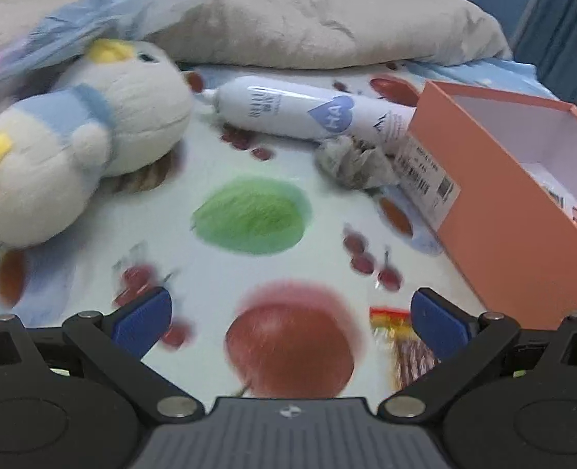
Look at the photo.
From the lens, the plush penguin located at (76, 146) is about 8.6 inches away.
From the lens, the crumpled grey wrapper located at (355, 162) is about 13.9 inches away.
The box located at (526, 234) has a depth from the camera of 10.2 inches.
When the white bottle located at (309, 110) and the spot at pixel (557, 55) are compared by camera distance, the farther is the spot at pixel (557, 55).
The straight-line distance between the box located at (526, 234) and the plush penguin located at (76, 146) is 12.9 inches.
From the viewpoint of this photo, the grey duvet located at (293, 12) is 20.9 inches away.
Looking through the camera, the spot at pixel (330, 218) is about 13.6 inches away.
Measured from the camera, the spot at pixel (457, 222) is 13.0 inches away.
